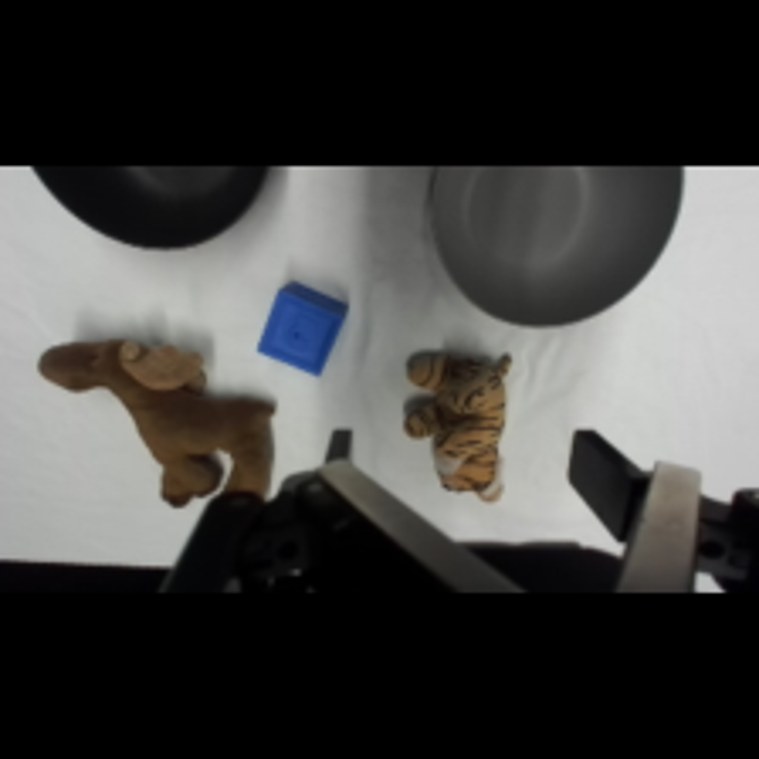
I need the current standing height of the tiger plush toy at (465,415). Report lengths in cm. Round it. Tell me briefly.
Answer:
I'd say 8 cm.
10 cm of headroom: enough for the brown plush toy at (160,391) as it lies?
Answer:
Yep.
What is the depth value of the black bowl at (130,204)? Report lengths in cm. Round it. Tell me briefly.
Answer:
It's 32 cm away.
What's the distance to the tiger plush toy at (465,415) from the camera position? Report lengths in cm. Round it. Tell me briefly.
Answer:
Close to 36 cm.
